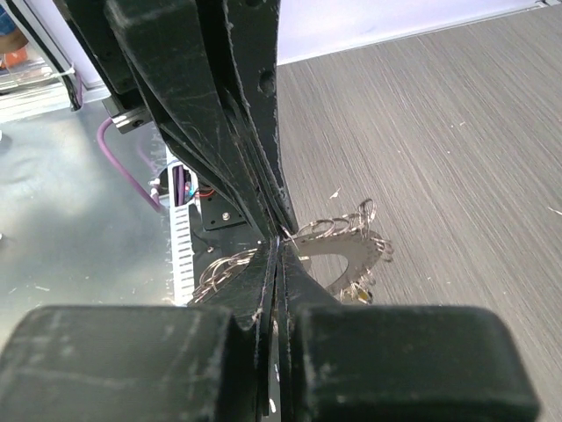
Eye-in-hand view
(1) what's the gap in depth from the spot at column 521, row 202 to the spot at column 378, row 146
Solution: The spot at column 378, row 146 is 0.077 metres farther back.
(2) Please tell me the depth of the spot at column 137, row 134 as seen from the camera.
Solution: 0.599 metres.
(3) quick q: the spot at column 273, row 15 under 0.07 metres from the cam? (yes/no)
Solution: no
